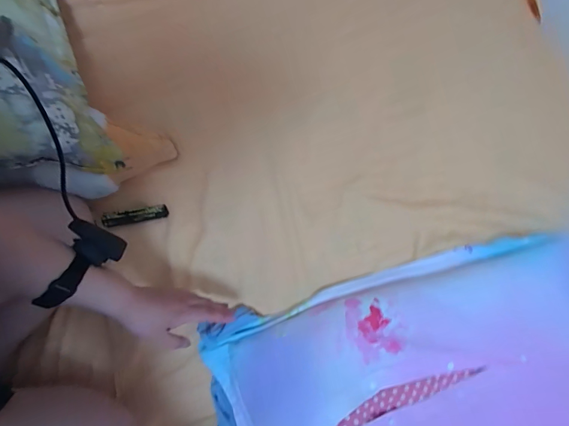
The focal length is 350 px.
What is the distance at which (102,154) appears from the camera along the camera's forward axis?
1.783 ft

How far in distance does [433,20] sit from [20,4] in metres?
0.73

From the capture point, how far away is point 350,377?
21.59 inches

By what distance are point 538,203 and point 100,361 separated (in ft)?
2.81

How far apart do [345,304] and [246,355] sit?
19.1 centimetres

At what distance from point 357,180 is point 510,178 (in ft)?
0.99

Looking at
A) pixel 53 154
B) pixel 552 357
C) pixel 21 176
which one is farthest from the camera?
pixel 552 357

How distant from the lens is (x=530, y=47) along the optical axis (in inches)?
28.93

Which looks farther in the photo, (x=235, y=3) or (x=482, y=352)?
(x=235, y=3)

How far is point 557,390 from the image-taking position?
0.61 metres

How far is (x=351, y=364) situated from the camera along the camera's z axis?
0.56 metres

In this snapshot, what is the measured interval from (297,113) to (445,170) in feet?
1.02

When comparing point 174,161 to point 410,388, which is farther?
point 174,161

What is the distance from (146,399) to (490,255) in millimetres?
675

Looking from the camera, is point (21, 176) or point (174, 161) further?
point (174, 161)

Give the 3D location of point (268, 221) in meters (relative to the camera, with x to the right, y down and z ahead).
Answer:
(-0.031, 0.017, 0.664)

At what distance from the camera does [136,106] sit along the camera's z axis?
669 millimetres

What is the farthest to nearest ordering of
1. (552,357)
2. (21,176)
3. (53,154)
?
(552,357) → (21,176) → (53,154)

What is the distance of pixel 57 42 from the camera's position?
55.8cm

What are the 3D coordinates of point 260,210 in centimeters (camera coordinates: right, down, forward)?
(-4.6, -0.4, 66.7)

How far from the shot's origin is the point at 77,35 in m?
0.65

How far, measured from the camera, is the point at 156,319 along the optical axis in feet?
1.58

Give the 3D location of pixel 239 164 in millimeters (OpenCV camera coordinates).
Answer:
(-88, -96, 684)
